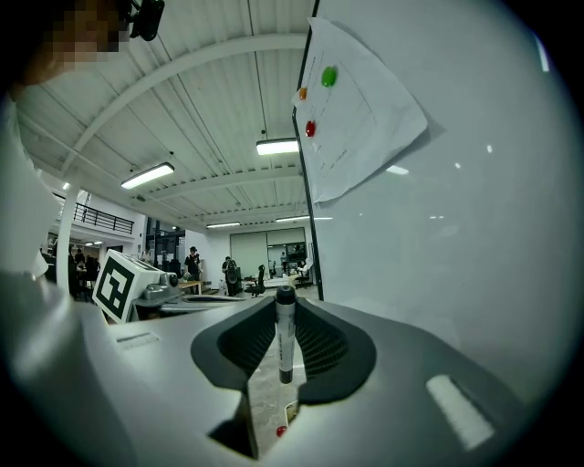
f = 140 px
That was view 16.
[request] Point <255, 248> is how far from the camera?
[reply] ~4.12 m
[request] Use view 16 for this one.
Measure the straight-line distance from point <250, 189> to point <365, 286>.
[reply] ~3.22 m
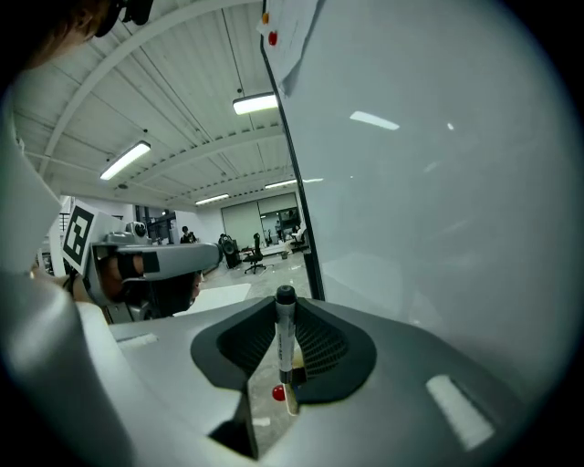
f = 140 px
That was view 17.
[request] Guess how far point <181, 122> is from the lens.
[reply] ~1.33 m
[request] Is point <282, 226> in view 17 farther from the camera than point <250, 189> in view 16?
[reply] Yep
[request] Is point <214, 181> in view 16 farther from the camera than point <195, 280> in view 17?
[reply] Yep
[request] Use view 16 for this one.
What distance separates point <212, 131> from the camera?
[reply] ~1.43 m
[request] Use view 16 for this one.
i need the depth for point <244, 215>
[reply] ~3.75 m
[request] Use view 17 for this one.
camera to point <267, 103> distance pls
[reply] ~1.21 m
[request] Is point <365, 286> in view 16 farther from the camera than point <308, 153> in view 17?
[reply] Nope
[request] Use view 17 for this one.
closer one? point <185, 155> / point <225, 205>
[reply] Point <185, 155>
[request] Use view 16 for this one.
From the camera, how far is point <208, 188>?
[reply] ~2.37 m
